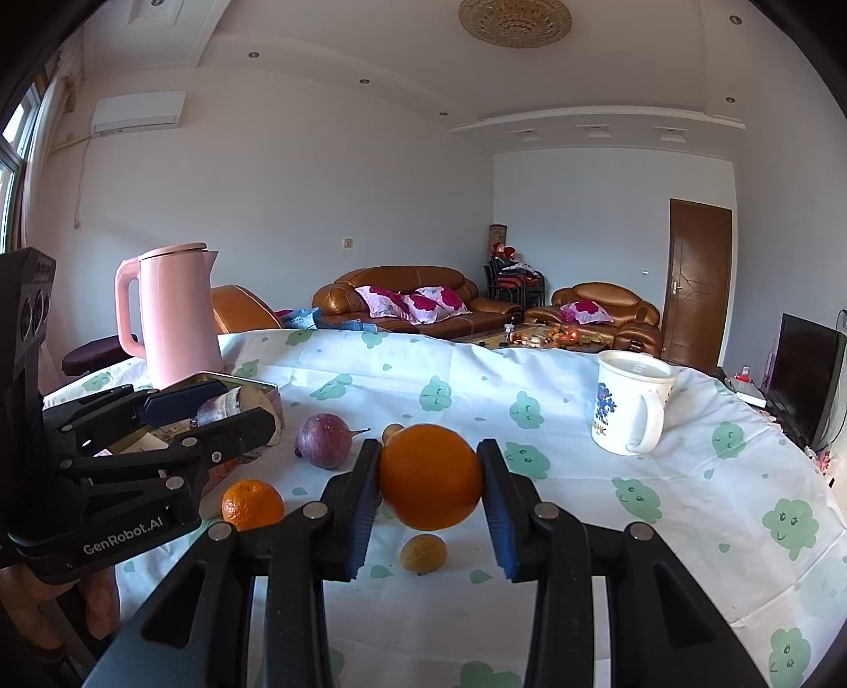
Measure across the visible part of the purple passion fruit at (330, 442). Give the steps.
Actual size ≈ 4.9 cm
Endpoints: (299, 430), (351, 451)
Size in the image = √((351 − 299)² + (451 − 430)²) = 56 px
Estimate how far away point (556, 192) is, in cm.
374.6
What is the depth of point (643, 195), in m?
3.001
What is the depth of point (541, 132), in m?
3.195
